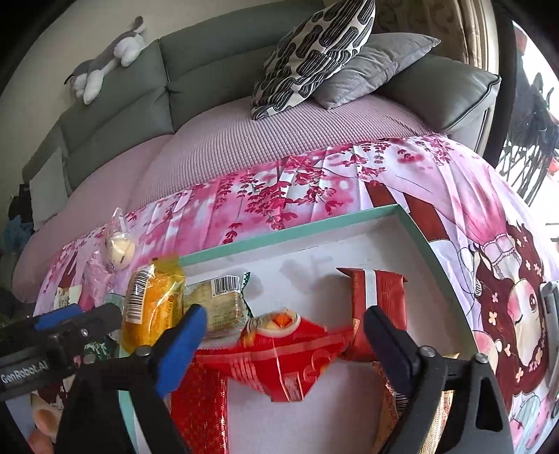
[INFO] farther target (the dark red pack seen at (389, 290), the box seen at (287, 232)): The box
[INFO] range to the yellow snack pack seen at (150, 307): 14 cm
[INFO] depth order the point at (250, 128) vs the point at (322, 285) - farther: The point at (250, 128)
[INFO] depth diff the point at (364, 129) - the point at (200, 296): 17 cm
[INFO] farther object (the point at (384, 231) | the point at (366, 386)): The point at (384, 231)
[INFO] camera-to-point at (114, 297) distance: 19 cm
